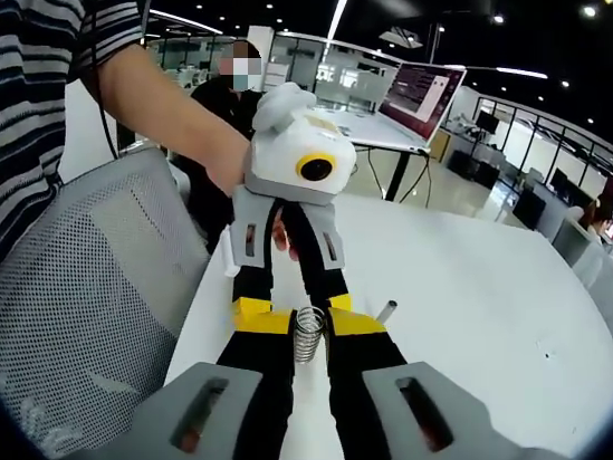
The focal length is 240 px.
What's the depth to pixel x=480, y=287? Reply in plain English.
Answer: The camera's distance to pixel x=480, y=287 comes out to 38.9 cm.
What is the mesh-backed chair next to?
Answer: The white table
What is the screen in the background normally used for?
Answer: Displaying information from a computer
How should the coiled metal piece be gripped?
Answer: Hold it gently from both sides so it does not bend or spring away.
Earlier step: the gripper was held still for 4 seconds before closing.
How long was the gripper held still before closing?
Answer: It was held still for 4 seconds.
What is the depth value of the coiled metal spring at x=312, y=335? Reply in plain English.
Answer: Looking through the camera, the coiled metal spring at x=312, y=335 is about 11.7 cm away.
